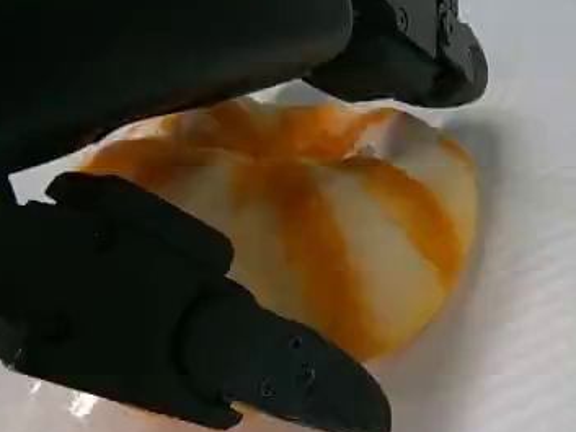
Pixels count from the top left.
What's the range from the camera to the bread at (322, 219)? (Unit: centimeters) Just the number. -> 13.5
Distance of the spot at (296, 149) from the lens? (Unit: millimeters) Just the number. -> 179
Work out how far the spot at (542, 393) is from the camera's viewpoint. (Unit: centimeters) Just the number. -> 13.9
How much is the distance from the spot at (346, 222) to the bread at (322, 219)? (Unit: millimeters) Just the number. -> 6
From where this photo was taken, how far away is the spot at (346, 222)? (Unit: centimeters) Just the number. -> 13.7
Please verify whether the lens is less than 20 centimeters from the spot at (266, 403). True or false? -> true
